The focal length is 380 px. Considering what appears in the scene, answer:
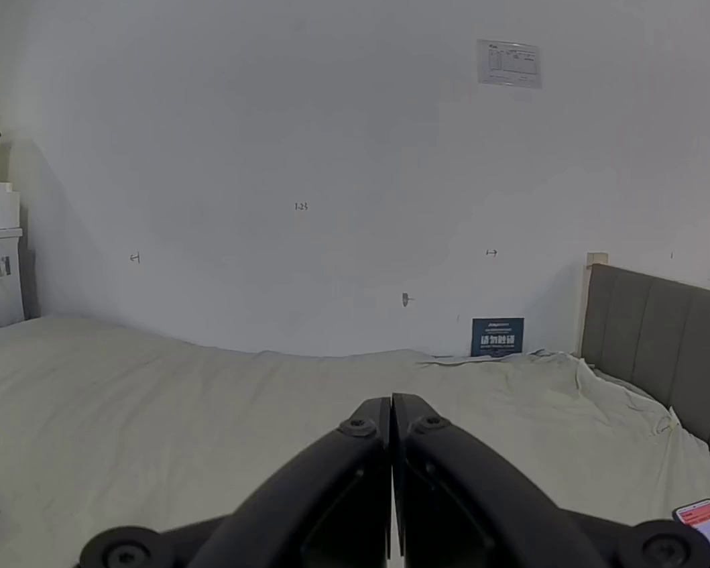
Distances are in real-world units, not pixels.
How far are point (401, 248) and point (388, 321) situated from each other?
23.8cm

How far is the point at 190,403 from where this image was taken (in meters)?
0.801

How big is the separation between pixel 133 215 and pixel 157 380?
26.50 inches

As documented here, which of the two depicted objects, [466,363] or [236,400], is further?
[466,363]

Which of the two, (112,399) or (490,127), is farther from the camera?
(490,127)

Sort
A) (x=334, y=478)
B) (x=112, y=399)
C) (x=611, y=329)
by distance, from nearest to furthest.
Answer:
1. (x=334, y=478)
2. (x=112, y=399)
3. (x=611, y=329)

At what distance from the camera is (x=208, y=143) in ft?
3.855

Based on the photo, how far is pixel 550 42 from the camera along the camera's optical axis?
100.1cm

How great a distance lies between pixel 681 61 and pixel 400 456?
1766 millimetres

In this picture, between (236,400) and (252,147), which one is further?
(252,147)

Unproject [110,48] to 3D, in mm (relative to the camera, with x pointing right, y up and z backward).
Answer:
(-1036, 901, -1149)

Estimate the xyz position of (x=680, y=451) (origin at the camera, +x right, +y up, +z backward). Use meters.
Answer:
(0.559, -0.326, -0.470)

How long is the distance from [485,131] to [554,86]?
0.311 m

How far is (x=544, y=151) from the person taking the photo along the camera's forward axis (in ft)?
3.526

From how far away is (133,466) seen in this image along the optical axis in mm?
550

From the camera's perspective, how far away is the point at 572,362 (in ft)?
3.241

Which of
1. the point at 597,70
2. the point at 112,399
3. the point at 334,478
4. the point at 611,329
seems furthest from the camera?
the point at 597,70

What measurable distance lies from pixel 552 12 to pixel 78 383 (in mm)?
1840

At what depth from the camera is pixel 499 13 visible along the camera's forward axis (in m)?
1.000

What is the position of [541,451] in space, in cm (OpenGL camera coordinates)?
(32.8, -31.7, -60.3)

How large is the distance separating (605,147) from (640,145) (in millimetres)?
160

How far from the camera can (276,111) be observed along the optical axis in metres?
1.136

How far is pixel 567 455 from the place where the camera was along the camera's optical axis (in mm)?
575
